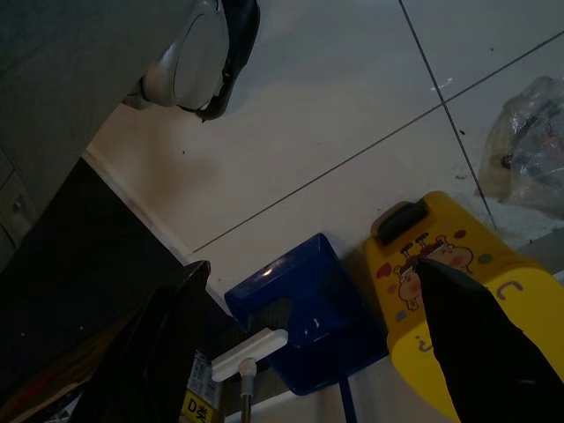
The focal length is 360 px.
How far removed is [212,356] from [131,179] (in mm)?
450

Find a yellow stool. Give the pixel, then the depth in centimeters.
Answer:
[522, 310], 43.4 centimeters

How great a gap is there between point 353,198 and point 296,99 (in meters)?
0.221

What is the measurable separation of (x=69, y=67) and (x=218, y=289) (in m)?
0.723

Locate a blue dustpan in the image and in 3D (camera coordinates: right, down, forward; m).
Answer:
(304, 308), at (0.052, 0.225, 0.792)

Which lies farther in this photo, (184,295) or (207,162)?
(207,162)

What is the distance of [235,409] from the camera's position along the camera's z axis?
0.801 meters

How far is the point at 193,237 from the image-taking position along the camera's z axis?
0.741m

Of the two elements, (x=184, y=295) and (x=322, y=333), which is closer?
(x=184, y=295)

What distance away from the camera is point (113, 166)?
0.678 meters

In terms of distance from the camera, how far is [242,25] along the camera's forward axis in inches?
20.64

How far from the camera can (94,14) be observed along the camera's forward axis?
0.119 meters

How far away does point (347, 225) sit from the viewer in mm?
718

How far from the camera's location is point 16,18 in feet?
0.291

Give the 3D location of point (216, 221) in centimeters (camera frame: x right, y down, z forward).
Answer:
(-13.2, 2.7, 72.4)

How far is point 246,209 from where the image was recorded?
2.329 ft

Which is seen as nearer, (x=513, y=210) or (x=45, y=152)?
(x=45, y=152)

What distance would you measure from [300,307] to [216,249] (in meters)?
0.227

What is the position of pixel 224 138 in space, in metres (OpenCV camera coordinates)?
(-0.104, -0.127, 0.647)
